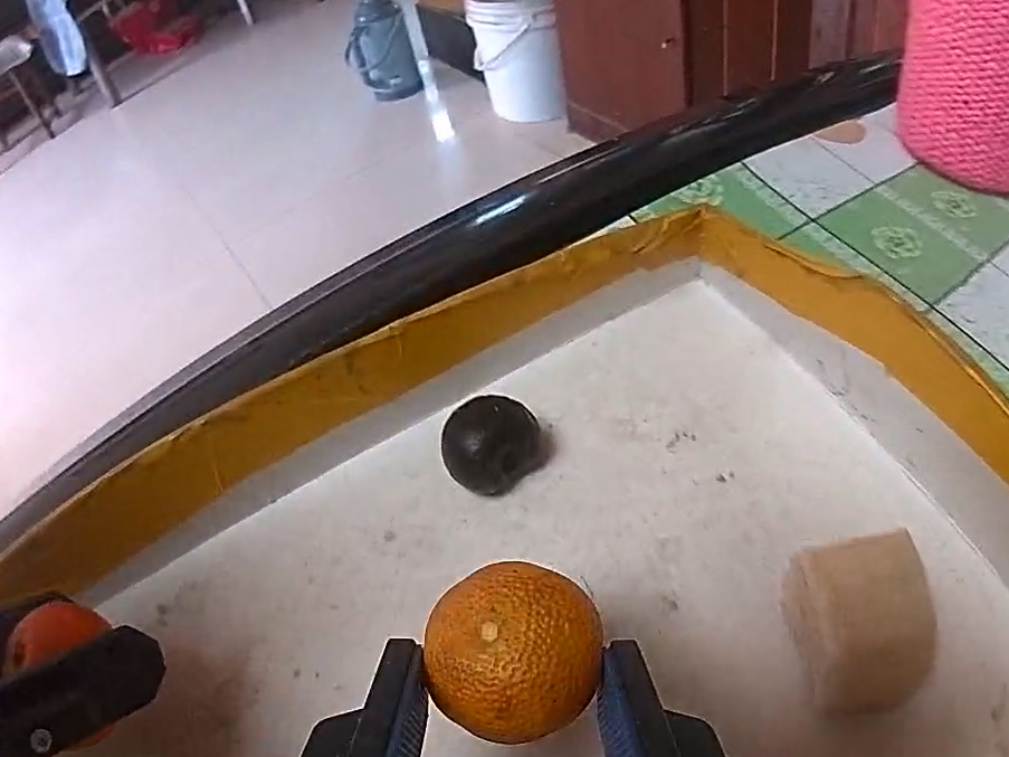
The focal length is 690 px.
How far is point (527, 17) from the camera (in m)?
1.38
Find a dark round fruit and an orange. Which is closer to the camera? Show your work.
Dark round fruit: at (493, 444), depth: about 17.2 cm
Orange: at (511, 651), depth: about 10.4 cm
Compare the depths: 10.4 < 17.2
Closer to the camera: orange
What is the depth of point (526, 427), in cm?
17.4
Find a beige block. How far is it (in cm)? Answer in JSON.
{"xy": [858, 611], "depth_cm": 11.9}
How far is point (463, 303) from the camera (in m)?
0.18
